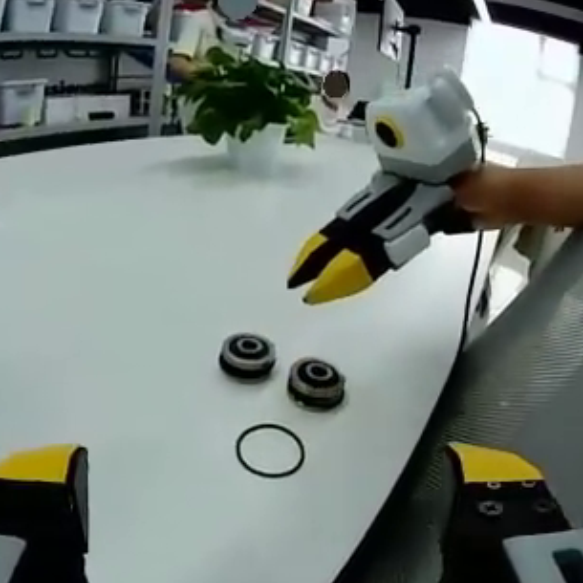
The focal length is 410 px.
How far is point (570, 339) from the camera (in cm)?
23.0
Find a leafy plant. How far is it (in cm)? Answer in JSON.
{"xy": [239, 92], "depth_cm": 87.4}
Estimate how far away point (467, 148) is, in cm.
27.2
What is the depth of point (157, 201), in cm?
67.5
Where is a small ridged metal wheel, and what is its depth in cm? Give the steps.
Position in the image: (247, 354)
Edge pixels: (220, 357), (274, 357)
Apparent span = 274 - 220 = 54 px
Physical span ≈ 4.0 cm
Distance from the camera = focal length × physical span / apparent span = 410 × 4.0 / 54 = 30.4 cm
